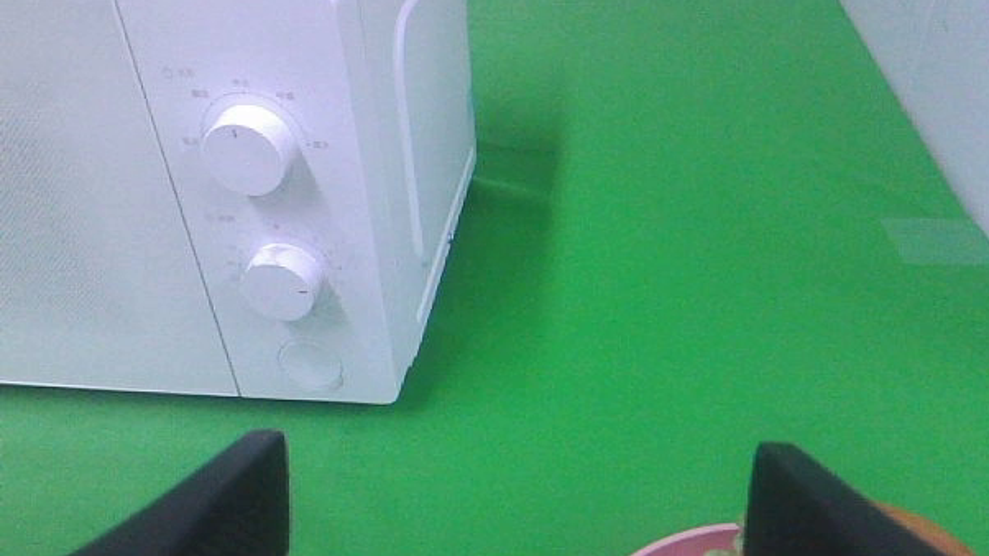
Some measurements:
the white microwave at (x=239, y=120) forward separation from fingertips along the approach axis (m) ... 0.248
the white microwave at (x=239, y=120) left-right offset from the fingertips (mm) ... 115 to the left
